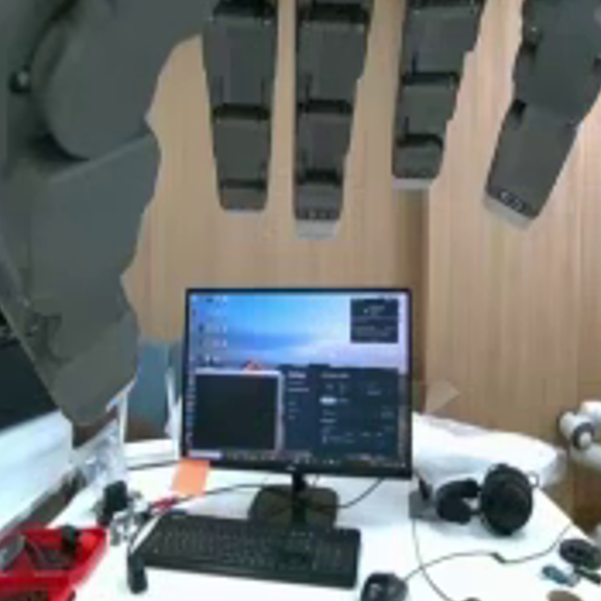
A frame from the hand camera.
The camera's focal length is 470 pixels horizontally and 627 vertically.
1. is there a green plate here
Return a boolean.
False
